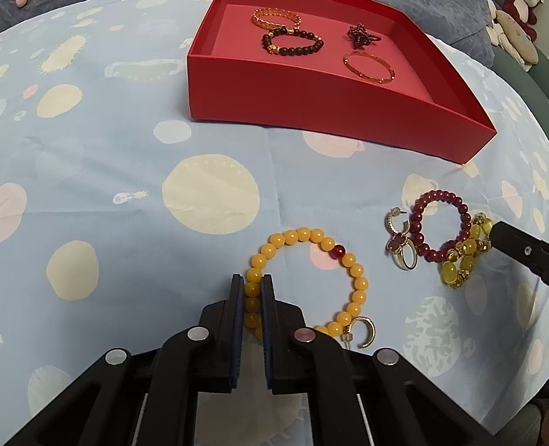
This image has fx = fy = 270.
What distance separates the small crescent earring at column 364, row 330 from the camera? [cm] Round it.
Around 13 centimeters.
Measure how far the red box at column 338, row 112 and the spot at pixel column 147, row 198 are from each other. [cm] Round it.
Around 13 centimeters.
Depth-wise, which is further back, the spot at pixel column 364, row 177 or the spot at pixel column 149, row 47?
The spot at pixel column 149, row 47.
